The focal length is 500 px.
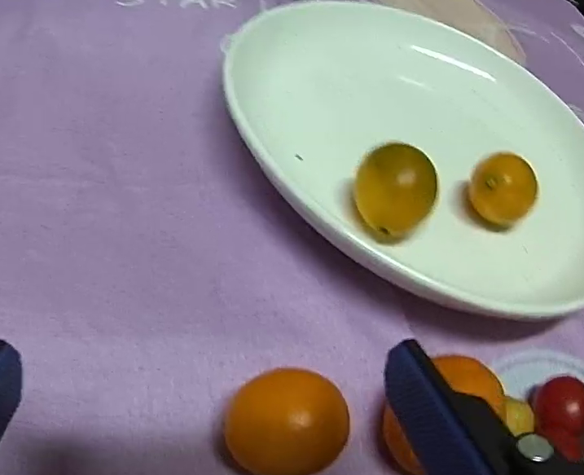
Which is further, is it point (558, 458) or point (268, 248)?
point (268, 248)

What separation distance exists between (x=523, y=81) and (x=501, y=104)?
0.026 meters

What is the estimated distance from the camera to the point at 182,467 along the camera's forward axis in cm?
15.1

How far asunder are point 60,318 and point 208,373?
0.191 feet

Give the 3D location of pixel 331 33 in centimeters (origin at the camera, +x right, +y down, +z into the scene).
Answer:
(3.0, -13.7, 32.1)

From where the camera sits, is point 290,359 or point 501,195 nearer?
point 290,359

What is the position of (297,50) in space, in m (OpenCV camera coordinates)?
(0.006, -0.118, 0.302)

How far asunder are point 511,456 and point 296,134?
211 millimetres

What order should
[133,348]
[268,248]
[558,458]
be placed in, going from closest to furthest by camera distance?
[558,458] < [133,348] < [268,248]

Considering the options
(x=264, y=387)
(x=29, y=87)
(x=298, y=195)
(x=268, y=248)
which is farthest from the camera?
(x=29, y=87)

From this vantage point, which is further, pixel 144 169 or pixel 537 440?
pixel 144 169

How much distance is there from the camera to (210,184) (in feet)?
0.759

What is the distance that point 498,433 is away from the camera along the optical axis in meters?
0.082

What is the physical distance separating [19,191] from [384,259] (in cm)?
15.6

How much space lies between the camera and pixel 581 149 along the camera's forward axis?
1.000 ft

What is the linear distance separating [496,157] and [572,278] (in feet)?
0.250

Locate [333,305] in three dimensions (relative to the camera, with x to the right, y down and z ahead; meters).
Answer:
(0.018, 0.028, 0.207)

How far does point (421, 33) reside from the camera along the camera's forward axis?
347 millimetres

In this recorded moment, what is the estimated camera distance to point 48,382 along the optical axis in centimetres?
15.3

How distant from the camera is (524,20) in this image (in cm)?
48.2

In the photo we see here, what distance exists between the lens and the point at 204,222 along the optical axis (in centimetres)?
21.6

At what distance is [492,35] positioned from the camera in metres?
0.433

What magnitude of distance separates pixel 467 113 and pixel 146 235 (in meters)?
0.238
